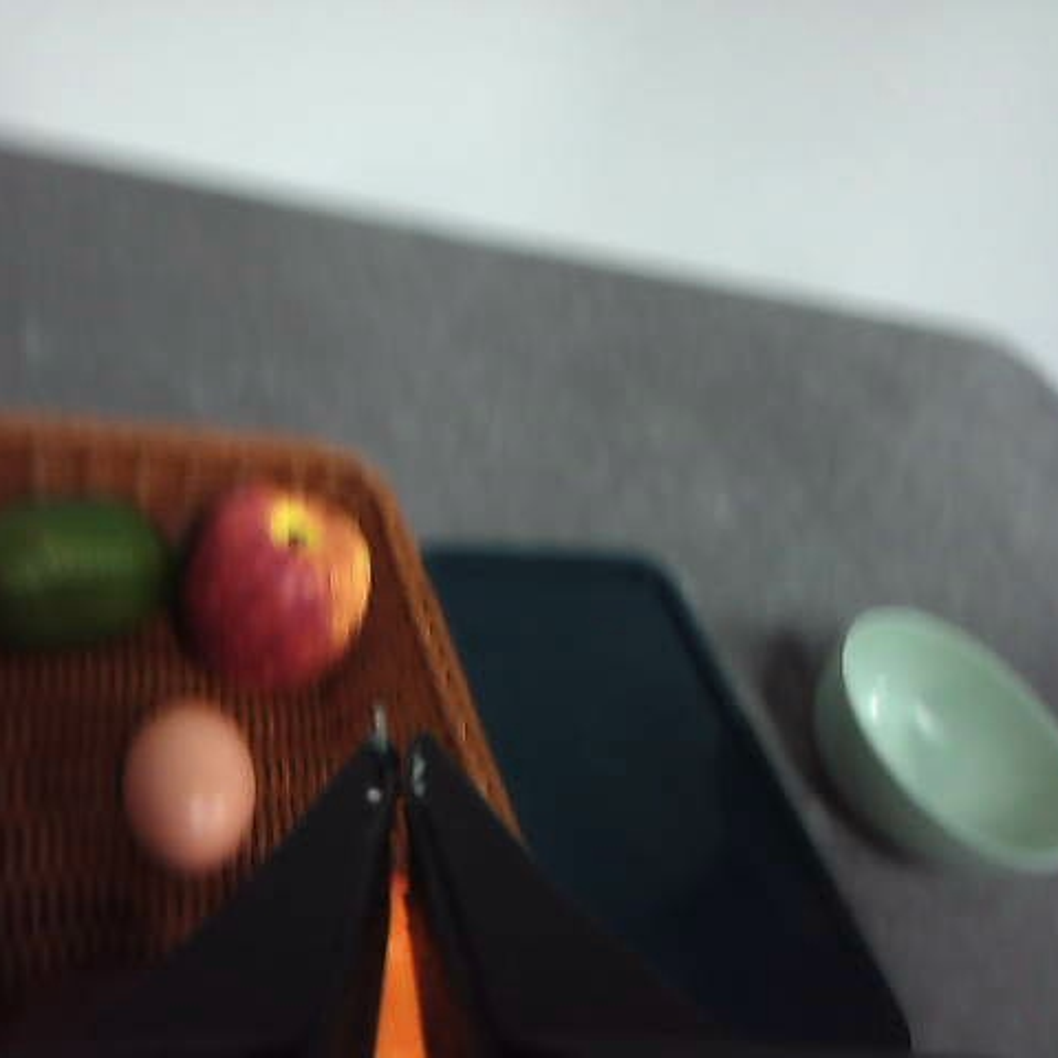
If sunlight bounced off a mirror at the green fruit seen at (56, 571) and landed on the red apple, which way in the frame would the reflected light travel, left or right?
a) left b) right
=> b)
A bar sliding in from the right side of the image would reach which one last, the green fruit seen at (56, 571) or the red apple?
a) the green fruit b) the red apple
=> a)
